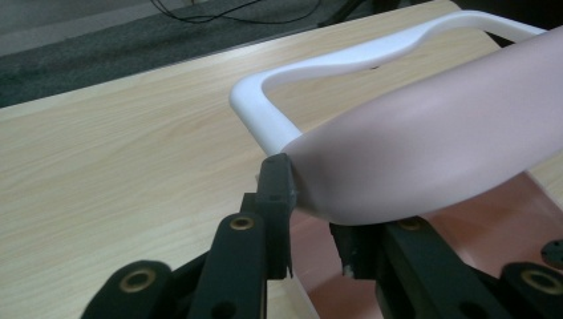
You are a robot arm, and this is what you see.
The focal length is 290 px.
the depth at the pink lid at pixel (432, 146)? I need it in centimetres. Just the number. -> 7
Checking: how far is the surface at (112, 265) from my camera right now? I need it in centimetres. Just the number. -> 29
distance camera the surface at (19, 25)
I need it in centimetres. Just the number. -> 117
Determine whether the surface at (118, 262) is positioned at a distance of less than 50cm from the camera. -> Yes
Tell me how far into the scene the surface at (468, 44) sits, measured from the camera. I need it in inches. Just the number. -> 20
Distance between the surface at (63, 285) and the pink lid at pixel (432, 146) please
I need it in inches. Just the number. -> 14
